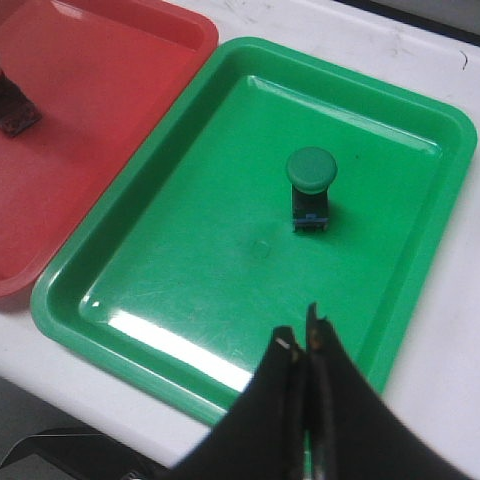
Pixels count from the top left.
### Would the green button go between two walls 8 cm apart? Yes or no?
yes

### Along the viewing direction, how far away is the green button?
36.0 cm.

